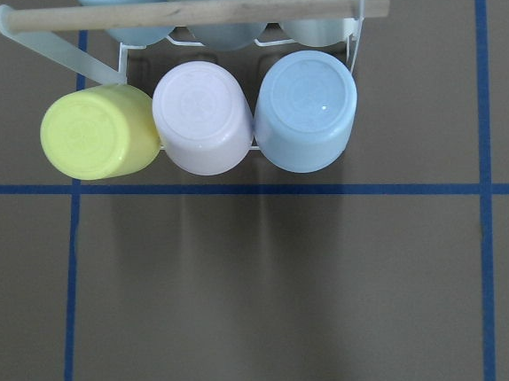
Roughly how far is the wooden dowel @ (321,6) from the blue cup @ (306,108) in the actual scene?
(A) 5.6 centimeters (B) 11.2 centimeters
A

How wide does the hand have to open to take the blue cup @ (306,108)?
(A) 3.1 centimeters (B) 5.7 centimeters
B

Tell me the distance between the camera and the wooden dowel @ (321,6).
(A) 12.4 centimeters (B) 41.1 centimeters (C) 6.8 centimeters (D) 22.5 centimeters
D

